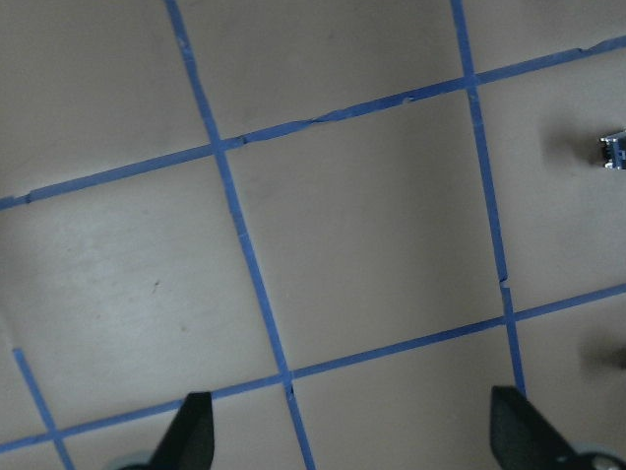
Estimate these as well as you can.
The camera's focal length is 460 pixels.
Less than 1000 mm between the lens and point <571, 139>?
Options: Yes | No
Yes
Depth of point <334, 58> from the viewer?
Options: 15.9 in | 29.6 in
15.9 in
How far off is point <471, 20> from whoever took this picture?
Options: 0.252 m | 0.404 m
0.404 m
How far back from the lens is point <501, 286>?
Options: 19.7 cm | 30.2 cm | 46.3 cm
46.3 cm
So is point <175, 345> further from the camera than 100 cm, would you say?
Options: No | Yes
No
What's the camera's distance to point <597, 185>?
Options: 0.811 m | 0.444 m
0.444 m
